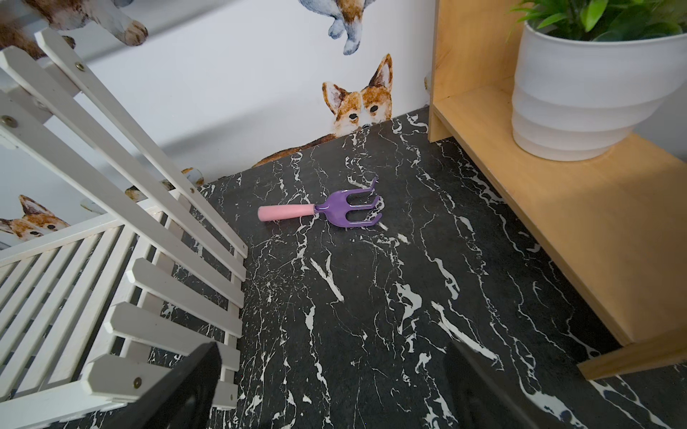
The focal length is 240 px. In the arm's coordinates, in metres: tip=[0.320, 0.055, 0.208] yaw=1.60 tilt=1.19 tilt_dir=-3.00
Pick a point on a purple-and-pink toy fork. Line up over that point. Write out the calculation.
Purple-and-pink toy fork: at (335, 207)
Where the gripper would land: (385, 406)
Error right in the picture ≈ -0.048 m
Error up in the picture ≈ 0.244 m
Picture right, in the arm's axes = (cos(yaw), sin(yaw)) = (cos(1.60), sin(1.60)) = (-0.029, 1.000)
Picture up, in the arm's axes = (-sin(yaw), cos(yaw)) = (-1.000, -0.029)
Move = error right × picture right + error up × picture up = -0.048 × (-0.029, 1.000) + 0.244 × (-1.000, -0.029) = (-0.243, -0.055) m
Goal = tip + move = (0.320, 0.055) + (-0.243, -0.055) = (0.077, 0.000) m
Distance to move = √((-0.243)² + (-0.055)²) = 0.249 m
Lined up already (within 0.02 m)? 0.249 ≥ 0.02, so no
